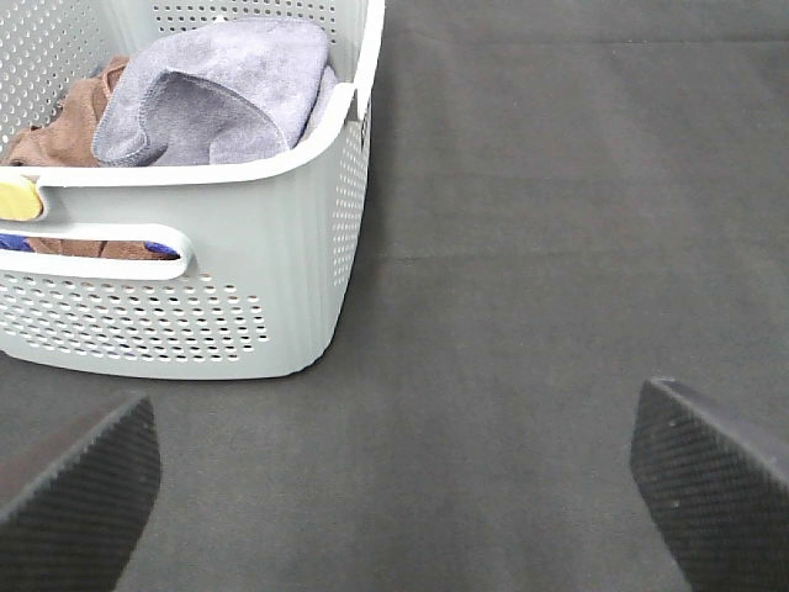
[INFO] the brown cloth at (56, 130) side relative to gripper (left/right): Left
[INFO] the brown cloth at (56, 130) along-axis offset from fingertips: 36.3cm
